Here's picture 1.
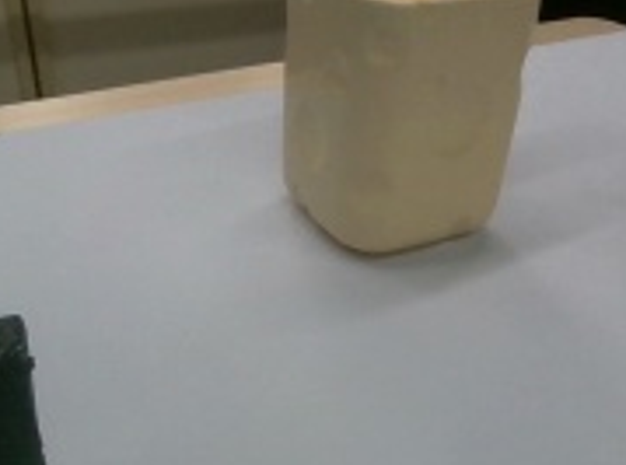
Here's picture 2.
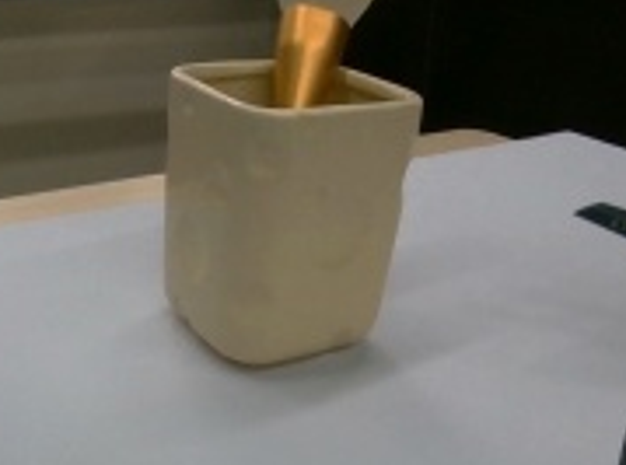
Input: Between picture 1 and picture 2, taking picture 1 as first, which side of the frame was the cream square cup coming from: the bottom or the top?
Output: The top.
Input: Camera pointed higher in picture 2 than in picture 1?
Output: Yes.
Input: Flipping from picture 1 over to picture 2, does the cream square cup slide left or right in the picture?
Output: Left.
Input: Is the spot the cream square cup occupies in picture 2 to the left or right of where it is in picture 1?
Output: Left.
